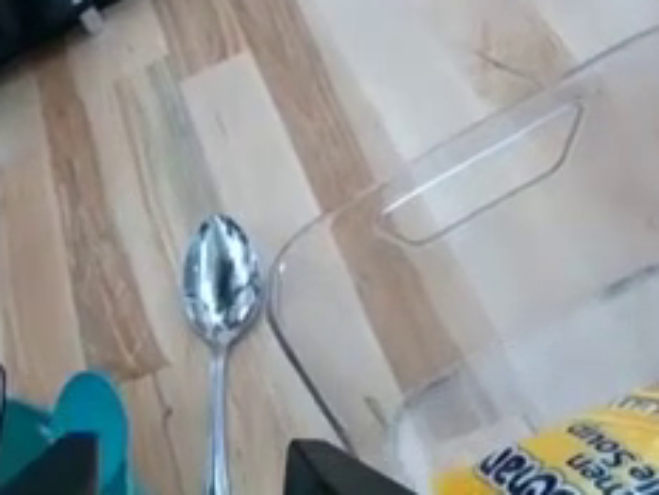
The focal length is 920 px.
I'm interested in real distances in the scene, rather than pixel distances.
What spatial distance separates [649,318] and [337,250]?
130 millimetres

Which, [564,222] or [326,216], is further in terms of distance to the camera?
[326,216]

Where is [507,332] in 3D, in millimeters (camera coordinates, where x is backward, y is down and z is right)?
(-388, 34, 68)

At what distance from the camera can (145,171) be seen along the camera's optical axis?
50.3cm

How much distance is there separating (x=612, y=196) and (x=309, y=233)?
127mm

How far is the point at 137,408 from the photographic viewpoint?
410mm

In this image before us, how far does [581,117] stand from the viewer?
17.45 inches

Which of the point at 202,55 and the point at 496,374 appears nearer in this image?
the point at 496,374

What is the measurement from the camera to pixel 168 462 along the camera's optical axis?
1.279 feet

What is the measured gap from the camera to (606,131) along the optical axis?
0.44 metres

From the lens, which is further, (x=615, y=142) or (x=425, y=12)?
(x=425, y=12)

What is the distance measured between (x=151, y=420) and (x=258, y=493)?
65mm

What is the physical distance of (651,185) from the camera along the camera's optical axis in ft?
1.35

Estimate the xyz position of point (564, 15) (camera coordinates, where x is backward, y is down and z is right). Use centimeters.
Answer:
(-48.4, -10.9, 10.7)

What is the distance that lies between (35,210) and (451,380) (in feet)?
0.85

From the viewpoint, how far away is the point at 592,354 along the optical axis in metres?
0.37

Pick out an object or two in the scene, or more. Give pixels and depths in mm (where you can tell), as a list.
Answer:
- clear plastic container [535,230]
- spoon [216,417]: 396 mm

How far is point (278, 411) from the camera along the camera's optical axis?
39.2 centimetres
